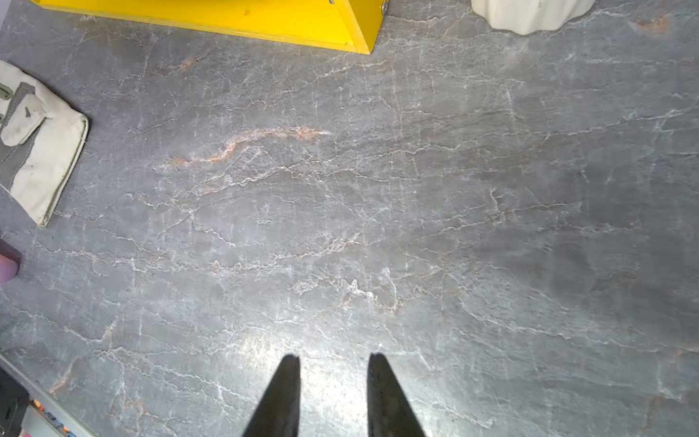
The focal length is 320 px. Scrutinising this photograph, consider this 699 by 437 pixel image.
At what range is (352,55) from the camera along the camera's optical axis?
10.31 inches

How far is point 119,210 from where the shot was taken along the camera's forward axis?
0.320 m

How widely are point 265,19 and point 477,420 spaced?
1.081 feet

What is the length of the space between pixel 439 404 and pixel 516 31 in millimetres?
238

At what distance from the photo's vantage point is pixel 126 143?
12.92 inches

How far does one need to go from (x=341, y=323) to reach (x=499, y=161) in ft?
0.498

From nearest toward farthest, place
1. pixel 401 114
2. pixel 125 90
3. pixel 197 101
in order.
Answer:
pixel 401 114
pixel 197 101
pixel 125 90

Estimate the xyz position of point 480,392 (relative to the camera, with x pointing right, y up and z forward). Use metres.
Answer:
(0.079, -0.099, 0.213)

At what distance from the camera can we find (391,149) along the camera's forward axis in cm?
24.4

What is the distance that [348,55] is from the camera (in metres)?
0.263

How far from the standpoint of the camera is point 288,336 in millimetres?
253

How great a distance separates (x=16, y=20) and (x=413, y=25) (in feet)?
1.919

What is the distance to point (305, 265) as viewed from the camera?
0.835 feet

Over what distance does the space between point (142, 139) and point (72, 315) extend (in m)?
0.183

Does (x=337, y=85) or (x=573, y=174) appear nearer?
(x=573, y=174)

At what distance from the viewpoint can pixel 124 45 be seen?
0.348 meters

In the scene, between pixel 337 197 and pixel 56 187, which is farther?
pixel 56 187

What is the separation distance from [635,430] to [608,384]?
0.073ft

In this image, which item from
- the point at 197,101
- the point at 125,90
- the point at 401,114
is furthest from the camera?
the point at 125,90

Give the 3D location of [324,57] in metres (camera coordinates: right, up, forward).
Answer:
(-0.022, 0.130, 0.269)

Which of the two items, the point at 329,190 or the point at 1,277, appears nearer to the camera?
the point at 329,190

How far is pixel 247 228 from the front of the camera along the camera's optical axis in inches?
10.76

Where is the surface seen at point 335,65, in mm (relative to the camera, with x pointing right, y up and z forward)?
(-12, 121, 265)
